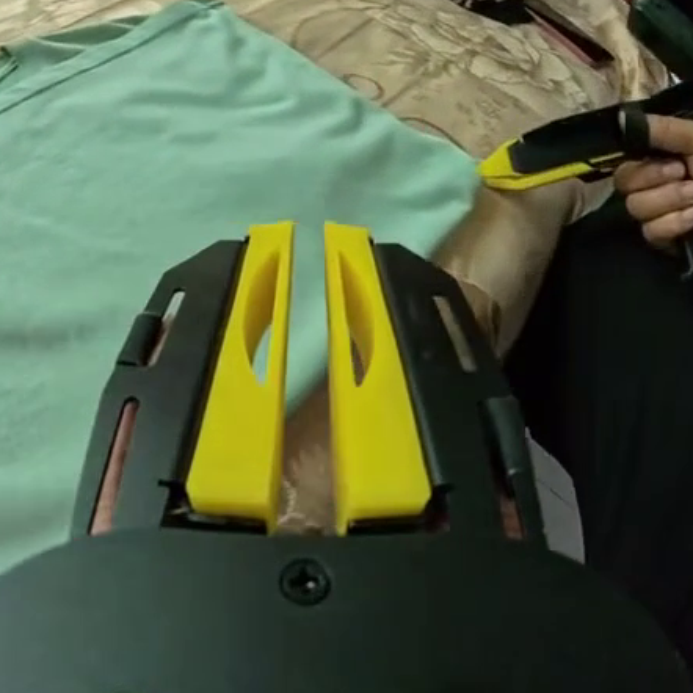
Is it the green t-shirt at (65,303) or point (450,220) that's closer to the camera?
the green t-shirt at (65,303)
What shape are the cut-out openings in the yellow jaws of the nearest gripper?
Curved, like half-ovals
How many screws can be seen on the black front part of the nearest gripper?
There is one screw visible.
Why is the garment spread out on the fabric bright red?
It's mint green, not red.
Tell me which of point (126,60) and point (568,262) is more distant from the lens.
point (568,262)
